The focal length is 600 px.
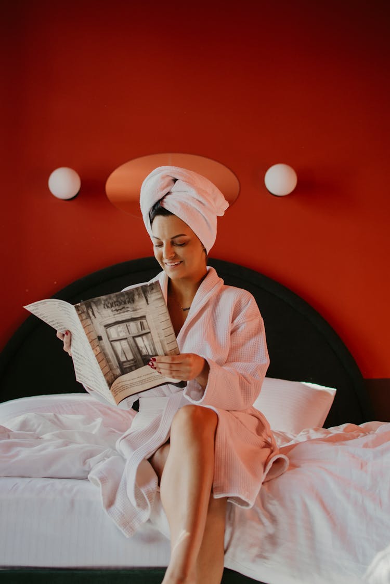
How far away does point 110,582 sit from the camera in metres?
1.37

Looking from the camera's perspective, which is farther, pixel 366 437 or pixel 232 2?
pixel 232 2

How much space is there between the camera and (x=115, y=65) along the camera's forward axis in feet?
10.1

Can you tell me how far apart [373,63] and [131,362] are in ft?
8.04

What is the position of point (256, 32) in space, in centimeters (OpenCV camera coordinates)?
(32, -137, 314)

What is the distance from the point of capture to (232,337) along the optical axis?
174 cm

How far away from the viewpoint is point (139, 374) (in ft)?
4.87

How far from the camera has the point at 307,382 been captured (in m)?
2.87

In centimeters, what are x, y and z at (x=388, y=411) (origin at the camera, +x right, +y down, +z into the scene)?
(97, 60, 301)

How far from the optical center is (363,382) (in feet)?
9.78

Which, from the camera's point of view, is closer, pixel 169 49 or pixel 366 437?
pixel 366 437

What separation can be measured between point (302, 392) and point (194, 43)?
1.86m

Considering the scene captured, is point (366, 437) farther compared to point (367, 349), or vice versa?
point (367, 349)

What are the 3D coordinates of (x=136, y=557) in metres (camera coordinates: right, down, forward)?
(-0.14, 0.62, 1.40)

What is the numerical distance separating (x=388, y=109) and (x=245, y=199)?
2.96ft

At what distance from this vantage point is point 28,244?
2986 millimetres

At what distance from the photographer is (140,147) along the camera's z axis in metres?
3.06

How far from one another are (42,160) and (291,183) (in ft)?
4.14

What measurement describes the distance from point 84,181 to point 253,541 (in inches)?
83.8

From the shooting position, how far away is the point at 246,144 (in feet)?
10.2

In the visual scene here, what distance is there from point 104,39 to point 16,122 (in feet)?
2.04
